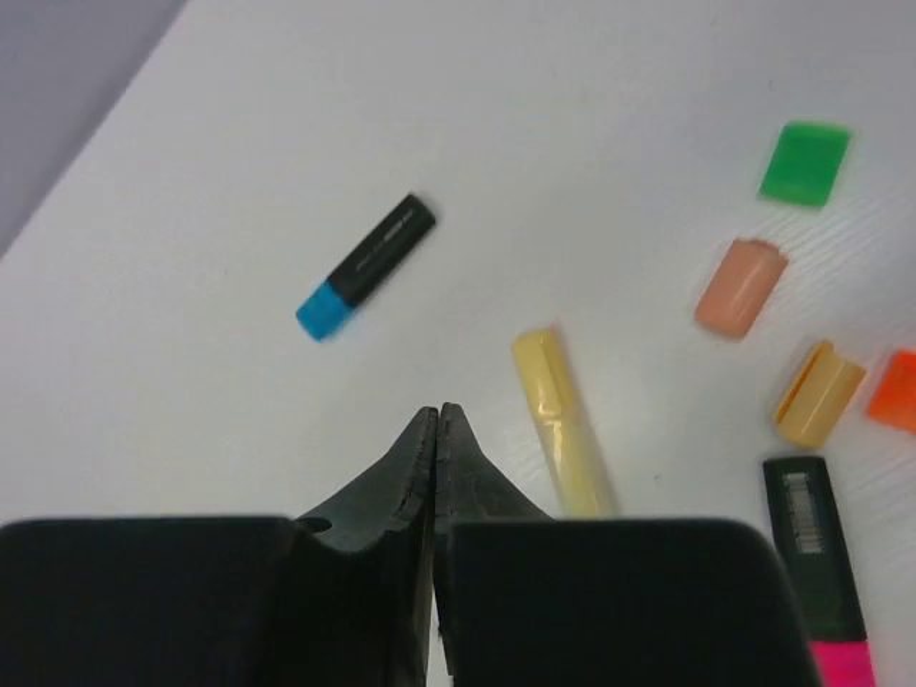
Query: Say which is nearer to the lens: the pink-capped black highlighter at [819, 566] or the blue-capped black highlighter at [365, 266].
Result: I'd say the pink-capped black highlighter.
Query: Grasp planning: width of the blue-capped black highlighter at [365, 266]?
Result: Around 0.025 m, I'd say.
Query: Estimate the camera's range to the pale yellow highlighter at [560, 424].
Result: Somewhere near 0.275 m.
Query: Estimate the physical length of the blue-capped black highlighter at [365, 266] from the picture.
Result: Roughly 0.105 m at its longest.
